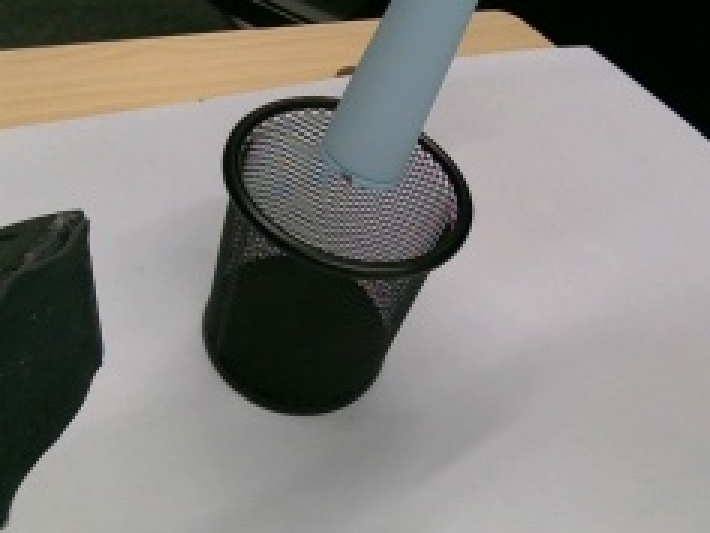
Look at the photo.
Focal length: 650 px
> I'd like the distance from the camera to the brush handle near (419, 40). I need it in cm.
About 19.0 cm
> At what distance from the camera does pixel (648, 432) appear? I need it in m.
About 0.318 m
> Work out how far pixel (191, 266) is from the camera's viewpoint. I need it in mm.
About 308 mm
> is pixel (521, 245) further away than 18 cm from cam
Yep
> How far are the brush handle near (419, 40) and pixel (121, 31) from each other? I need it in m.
About 1.498 m
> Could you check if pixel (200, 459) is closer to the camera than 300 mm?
Yep
